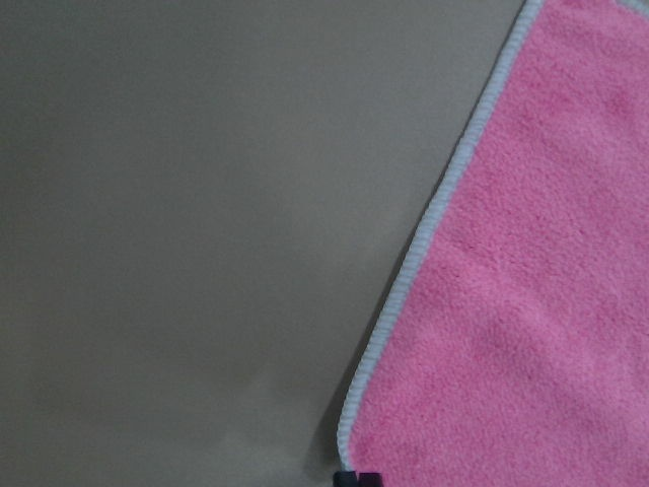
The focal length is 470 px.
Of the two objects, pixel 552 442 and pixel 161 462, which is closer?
pixel 161 462

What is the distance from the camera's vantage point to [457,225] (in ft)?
0.60

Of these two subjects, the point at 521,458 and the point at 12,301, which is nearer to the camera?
the point at 12,301

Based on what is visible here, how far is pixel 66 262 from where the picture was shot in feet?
0.52

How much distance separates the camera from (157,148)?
164mm

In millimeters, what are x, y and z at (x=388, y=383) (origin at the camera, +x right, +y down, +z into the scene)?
(24, 51, 175)

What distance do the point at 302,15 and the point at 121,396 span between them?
150mm

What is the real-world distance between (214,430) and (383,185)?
4.24 inches

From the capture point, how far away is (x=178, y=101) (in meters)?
0.17

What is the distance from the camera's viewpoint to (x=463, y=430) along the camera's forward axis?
18.0cm

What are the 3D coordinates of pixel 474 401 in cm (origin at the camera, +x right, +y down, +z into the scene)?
(5.7, 6.0, 18.1)

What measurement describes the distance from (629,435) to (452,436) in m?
0.07

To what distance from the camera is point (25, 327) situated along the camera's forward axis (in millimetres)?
156

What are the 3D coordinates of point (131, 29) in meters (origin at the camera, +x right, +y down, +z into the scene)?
(-0.067, -0.075, 0.164)

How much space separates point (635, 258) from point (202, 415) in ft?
0.60

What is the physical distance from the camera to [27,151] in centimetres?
15.7

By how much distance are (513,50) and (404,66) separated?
0.05m

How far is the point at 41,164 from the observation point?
6.22 inches

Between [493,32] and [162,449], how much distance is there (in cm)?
19.9

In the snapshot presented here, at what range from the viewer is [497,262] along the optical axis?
7.25 inches
